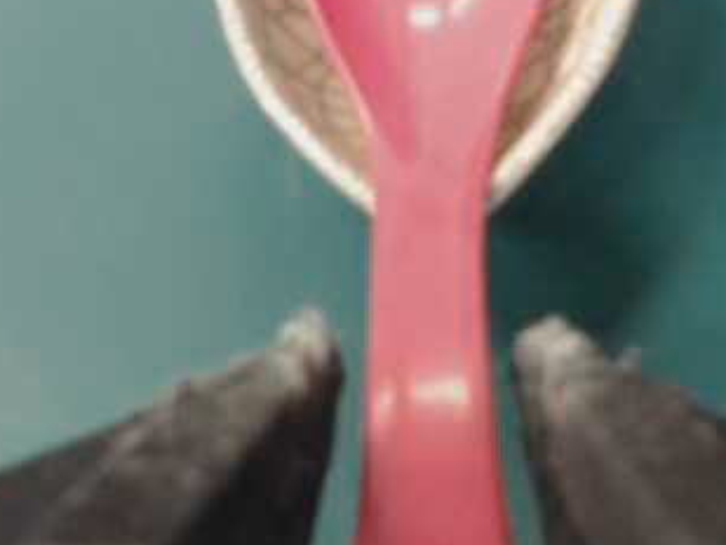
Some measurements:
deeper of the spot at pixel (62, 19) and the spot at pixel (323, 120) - The spot at pixel (62, 19)
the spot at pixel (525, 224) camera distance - 23.1 cm
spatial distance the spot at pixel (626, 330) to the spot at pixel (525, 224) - 2.4 cm
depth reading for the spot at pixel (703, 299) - 22.0 cm
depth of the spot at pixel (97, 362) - 22.4 cm
